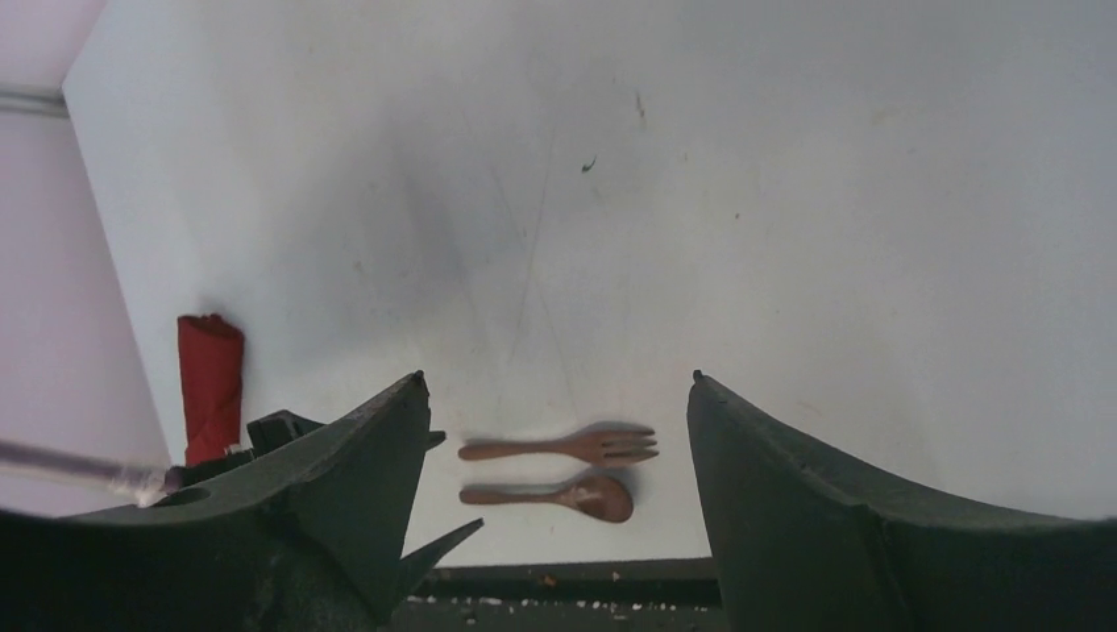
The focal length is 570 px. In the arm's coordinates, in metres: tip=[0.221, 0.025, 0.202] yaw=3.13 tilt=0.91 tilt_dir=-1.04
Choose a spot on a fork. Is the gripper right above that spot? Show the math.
Fork: pixel (560, 447)
Where the gripper would land: (755, 303)
Gap right in the image ≈ -0.125 m
Gap up in the image ≈ -0.108 m
Image right, in the arm's axes = (cos(yaw), sin(yaw)) = (cos(3.13), sin(3.13)) = (-1.000, 0.012)
Image up, in the arm's axes = (-sin(yaw), cos(yaw)) = (-0.012, -1.000)
Move = gap right × image right + gap up × image up = -0.125 × (-1.000, 0.012) + (-0.108) × (-0.012, -1.000) = (0.126, 0.106) m
Target = tip + move = (0.221, 0.025) + (0.126, 0.106) = (0.347, 0.131) m
Length of the move = √(0.126² + 0.106²) = 0.165 m
Lined up (within 0.02 m)? 0.165 ≥ 0.02, so no
